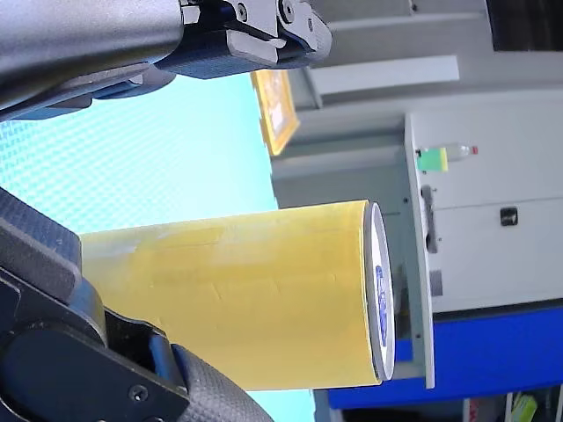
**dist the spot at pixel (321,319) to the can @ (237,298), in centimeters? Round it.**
Straight line: 2 cm.

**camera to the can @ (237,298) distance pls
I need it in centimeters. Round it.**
Around 15 cm.

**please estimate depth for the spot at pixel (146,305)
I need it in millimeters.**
Approximately 162 mm.

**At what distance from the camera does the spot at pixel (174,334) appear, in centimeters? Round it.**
Looks like 16 cm.

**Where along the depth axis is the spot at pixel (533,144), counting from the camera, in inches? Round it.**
The spot at pixel (533,144) sits about 88 in away.

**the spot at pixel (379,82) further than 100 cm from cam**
Yep.

